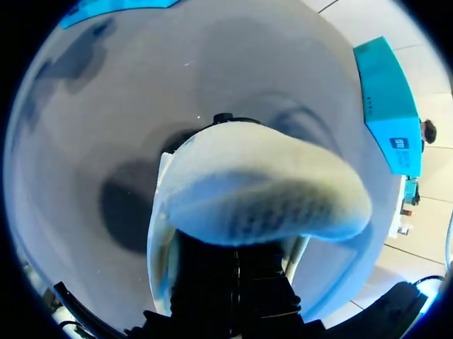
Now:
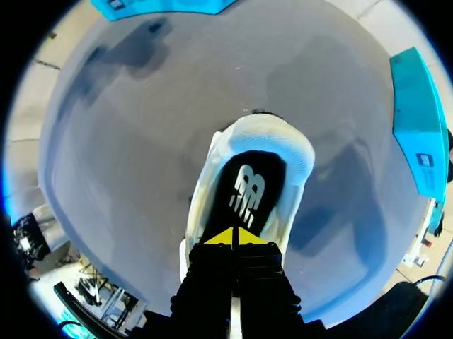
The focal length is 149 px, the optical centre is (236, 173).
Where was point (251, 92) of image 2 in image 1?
[203, 91]
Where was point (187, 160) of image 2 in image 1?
[132, 190]
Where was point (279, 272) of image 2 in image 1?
on the gripper
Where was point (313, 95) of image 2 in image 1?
[279, 90]
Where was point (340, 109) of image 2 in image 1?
[309, 104]
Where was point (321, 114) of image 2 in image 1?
[289, 112]
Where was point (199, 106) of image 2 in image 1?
[139, 117]
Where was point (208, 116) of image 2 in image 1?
[150, 129]
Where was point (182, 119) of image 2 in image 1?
[119, 136]
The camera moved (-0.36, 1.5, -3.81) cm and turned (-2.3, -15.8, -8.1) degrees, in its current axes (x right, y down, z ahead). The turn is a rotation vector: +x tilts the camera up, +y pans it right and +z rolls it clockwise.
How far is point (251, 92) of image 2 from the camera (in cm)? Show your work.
Same point in image 1: (203, 91)
Lens distortion: too large to triangulate
Depth by eye ≈ 16.2 cm
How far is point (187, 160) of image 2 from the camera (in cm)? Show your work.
Same point in image 1: (132, 190)
Lens distortion: too large to triangulate
Depth by eye ≈ 17.2 cm
